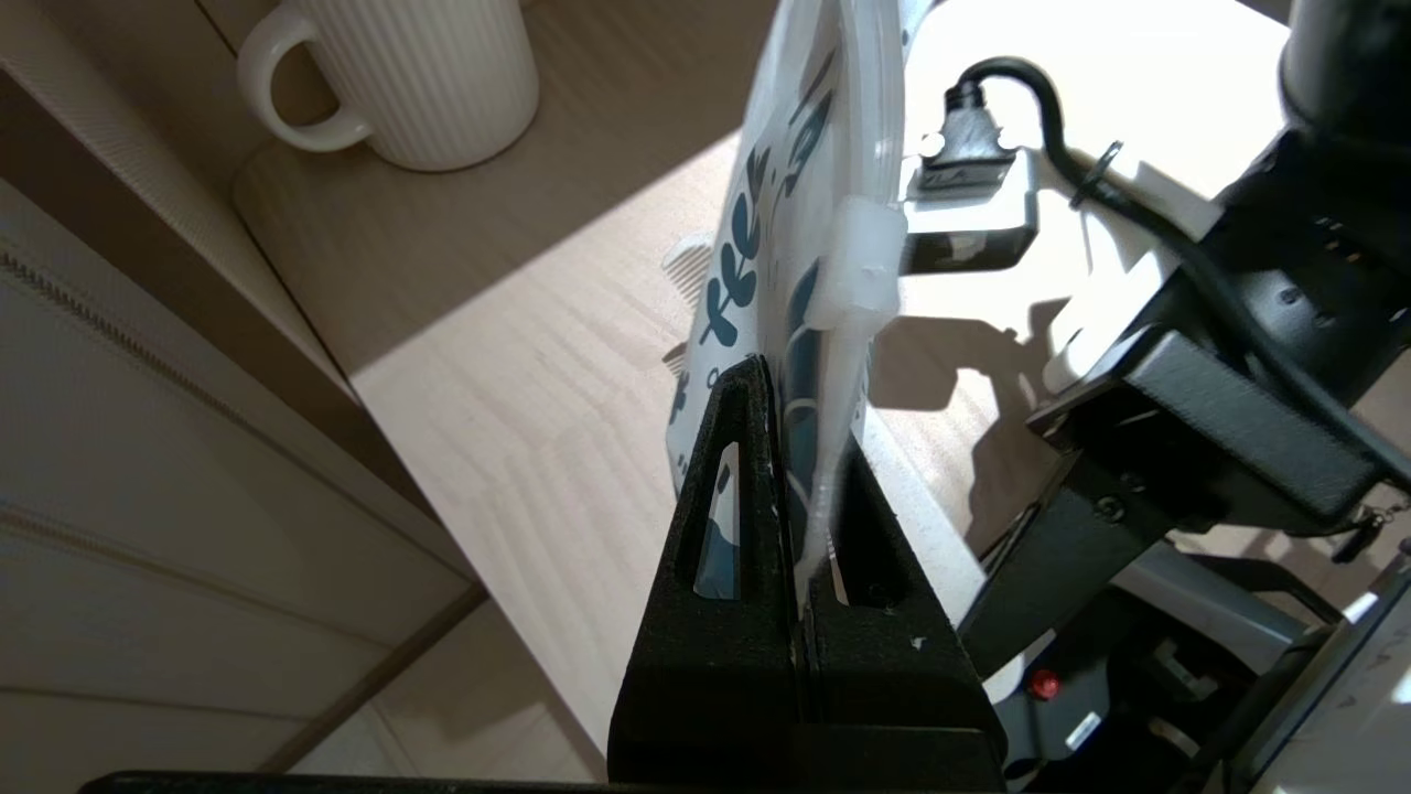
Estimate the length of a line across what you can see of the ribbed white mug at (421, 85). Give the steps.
True size ≈ 12.1 cm
Endpoints: (239, 85), (537, 85)
Size in pixels = 537 - 239 = 298 px
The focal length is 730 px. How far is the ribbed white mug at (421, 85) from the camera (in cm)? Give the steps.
Distance = focal length · true size / size in pixels = 730 · 12.1 / 298 = 29.6 cm
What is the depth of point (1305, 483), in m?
0.15
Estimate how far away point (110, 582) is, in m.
0.58
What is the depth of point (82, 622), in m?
0.59
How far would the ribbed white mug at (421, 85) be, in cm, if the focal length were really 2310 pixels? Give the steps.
Distance = focal length · true size / size in pixels = 2310 · 12.1 / 298 = 93.8 cm
